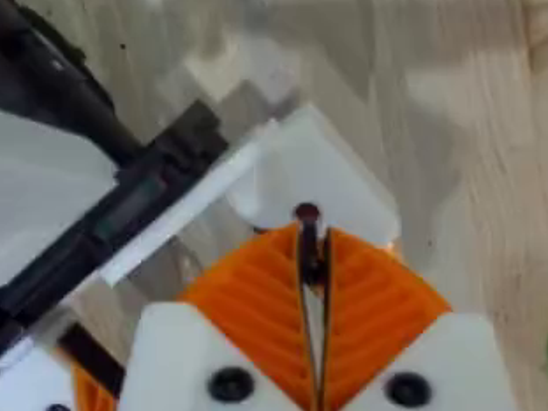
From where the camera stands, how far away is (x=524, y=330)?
41.9 cm

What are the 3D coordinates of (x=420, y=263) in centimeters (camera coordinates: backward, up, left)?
(-41.2, -3.8, -9.5)

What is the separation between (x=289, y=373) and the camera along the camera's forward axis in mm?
132

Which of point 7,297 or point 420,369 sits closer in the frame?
point 420,369

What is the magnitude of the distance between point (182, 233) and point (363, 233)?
22.0 centimetres

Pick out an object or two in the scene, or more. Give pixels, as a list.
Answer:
- screw [309,242]

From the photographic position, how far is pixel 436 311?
0.473 ft

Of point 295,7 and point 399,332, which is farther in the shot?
point 295,7

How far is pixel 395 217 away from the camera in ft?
0.71

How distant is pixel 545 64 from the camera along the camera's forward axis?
14.73 inches

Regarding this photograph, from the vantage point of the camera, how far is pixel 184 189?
0.678 ft

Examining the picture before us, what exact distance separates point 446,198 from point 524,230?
0.05m

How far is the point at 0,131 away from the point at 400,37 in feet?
0.86

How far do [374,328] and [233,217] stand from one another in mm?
280

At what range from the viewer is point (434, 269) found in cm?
41.2

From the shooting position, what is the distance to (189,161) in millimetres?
206

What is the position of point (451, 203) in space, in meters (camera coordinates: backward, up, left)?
(-0.400, 0.001, -0.112)

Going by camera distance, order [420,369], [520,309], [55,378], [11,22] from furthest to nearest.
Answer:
[520,309] > [55,378] > [11,22] > [420,369]
